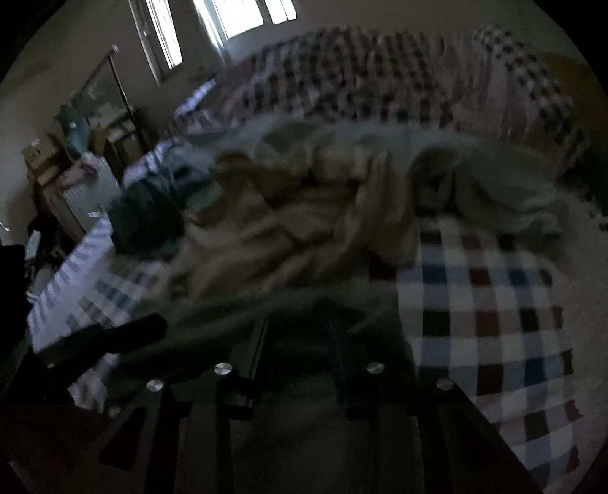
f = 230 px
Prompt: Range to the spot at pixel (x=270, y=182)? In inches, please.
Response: 10.3 in

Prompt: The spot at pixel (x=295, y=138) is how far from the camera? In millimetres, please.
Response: 381 mm

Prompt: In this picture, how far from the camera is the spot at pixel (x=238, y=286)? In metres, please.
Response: 0.211 m

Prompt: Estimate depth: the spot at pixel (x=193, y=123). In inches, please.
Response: 24.5 in

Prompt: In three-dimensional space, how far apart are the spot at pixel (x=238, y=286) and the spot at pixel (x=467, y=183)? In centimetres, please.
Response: 27.4 cm

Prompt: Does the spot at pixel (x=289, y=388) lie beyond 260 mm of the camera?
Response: no

